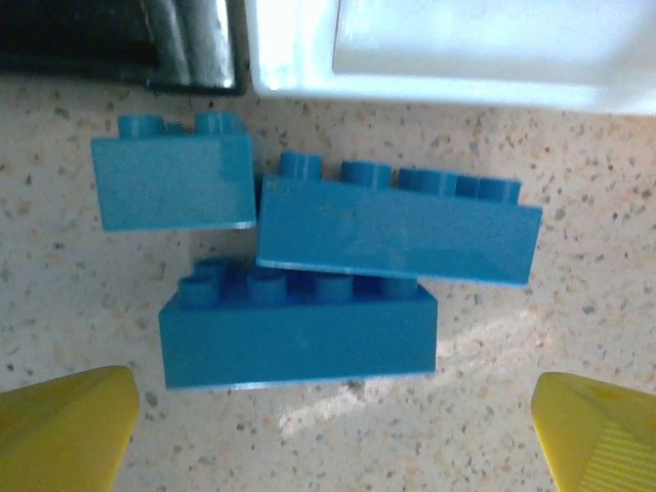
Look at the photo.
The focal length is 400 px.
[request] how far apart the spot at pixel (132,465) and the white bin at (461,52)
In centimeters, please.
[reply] 15.0 centimetres
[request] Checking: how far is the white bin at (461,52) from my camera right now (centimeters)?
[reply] 7.5 centimetres
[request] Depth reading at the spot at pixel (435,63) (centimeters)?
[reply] 7.6 centimetres
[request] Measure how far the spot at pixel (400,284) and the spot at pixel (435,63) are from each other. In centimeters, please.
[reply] 4.7 centimetres
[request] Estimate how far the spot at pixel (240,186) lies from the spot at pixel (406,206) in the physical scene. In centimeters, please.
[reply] 3.6 centimetres
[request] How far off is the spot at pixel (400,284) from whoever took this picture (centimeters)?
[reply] 9.3 centimetres
